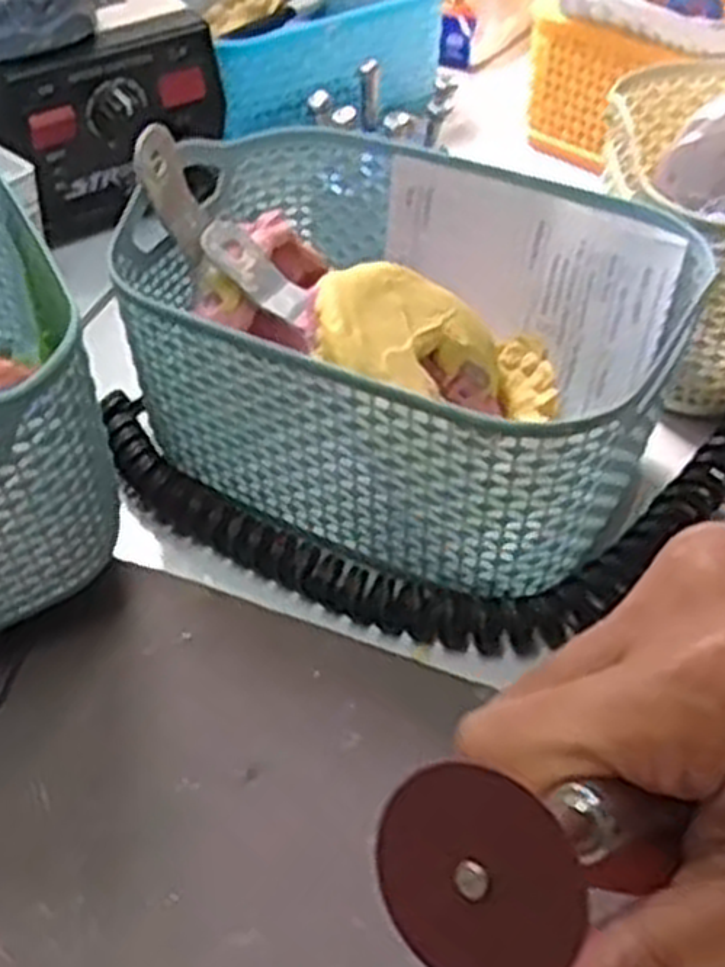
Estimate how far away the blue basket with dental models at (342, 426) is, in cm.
37.4
